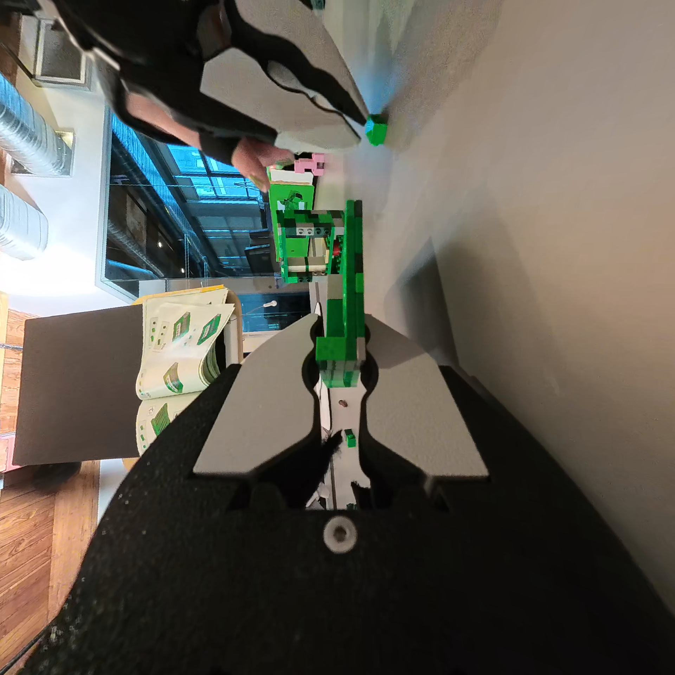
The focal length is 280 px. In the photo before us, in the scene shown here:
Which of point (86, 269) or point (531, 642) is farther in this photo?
point (86, 269)

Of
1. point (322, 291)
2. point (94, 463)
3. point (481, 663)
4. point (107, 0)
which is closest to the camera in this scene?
point (481, 663)

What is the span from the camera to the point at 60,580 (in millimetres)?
3043

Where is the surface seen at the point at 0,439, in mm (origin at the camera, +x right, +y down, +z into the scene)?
(-2467, 750, 2073)

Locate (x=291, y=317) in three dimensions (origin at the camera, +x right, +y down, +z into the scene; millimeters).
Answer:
(-705, -303, 4319)

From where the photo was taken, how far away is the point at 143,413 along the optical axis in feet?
1.650

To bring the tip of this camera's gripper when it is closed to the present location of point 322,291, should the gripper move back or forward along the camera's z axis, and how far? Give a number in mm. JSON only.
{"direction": "forward", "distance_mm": 335}

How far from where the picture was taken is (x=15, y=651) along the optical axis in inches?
102.52

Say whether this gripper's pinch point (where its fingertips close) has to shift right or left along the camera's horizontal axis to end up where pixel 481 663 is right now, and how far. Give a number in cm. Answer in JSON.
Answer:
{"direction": "right", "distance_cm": 1.8}

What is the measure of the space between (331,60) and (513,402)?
194mm

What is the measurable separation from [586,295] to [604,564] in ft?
0.185

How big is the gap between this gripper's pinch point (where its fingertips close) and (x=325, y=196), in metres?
0.306

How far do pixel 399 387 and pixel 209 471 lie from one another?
55 mm

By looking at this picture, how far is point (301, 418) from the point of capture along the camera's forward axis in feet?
0.248

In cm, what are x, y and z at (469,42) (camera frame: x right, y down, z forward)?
(4.2, -9.4, 9.0)

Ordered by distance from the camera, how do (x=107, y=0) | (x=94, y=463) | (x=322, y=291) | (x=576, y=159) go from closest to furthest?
(x=576, y=159) < (x=107, y=0) < (x=322, y=291) < (x=94, y=463)

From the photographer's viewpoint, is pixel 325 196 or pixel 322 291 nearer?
pixel 325 196

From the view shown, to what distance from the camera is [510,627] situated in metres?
0.040

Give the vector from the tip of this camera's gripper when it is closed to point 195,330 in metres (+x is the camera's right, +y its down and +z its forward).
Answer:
(-0.249, -0.002, 0.351)

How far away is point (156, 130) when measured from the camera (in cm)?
19.0

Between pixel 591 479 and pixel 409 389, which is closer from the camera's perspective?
pixel 591 479

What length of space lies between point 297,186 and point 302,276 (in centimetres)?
23.9

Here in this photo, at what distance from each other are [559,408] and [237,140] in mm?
212

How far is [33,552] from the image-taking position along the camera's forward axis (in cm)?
286.4

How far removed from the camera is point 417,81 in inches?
4.87

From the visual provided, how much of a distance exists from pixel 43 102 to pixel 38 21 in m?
0.902

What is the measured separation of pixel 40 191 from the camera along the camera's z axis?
8.423ft
